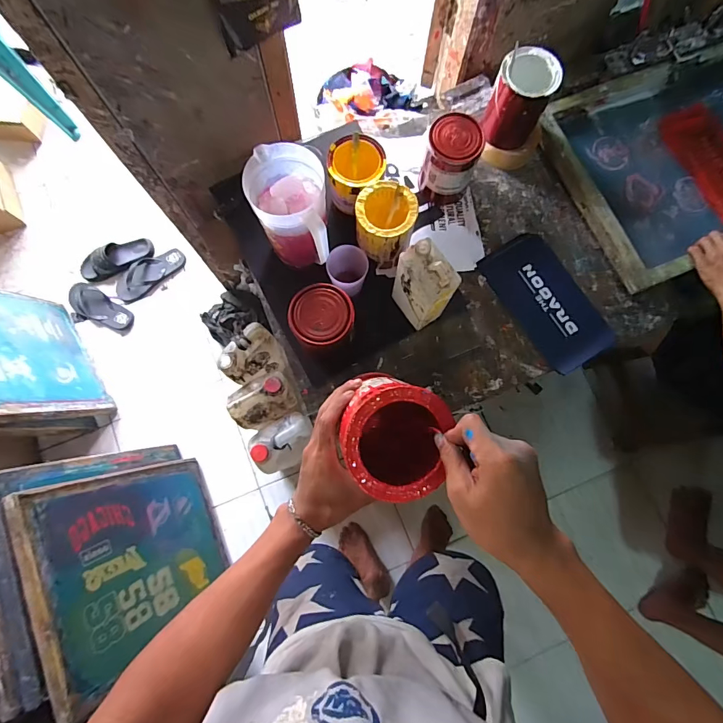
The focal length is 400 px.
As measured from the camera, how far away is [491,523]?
0.30m

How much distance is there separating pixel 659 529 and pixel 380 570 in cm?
95.7

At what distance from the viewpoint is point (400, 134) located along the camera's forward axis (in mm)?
937

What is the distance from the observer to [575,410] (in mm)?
1426

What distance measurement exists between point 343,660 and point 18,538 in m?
0.79

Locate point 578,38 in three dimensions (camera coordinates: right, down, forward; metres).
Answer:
(0.541, -0.803, 1.007)

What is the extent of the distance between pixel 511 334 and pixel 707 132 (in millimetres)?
690

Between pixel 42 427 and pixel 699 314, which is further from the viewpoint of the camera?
pixel 42 427

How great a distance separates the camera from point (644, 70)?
3.062ft

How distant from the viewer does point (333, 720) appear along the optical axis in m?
0.28

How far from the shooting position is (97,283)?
153.5cm

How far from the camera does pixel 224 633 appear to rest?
0.37 meters

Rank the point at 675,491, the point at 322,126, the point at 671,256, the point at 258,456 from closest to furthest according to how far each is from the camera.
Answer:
the point at 671,256 → the point at 258,456 → the point at 322,126 → the point at 675,491

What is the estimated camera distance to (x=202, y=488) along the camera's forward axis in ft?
4.42

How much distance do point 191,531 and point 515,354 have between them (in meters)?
1.07

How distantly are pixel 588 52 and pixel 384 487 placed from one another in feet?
4.07

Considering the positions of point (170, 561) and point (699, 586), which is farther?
point (699, 586)

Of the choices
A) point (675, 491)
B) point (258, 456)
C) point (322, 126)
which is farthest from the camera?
point (675, 491)

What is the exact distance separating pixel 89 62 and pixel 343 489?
746mm

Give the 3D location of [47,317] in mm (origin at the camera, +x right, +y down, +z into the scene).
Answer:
(-1088, -153, 1404)

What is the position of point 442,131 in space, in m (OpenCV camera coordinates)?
(0.153, -0.434, 0.762)

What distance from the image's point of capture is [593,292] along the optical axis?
86.2 centimetres
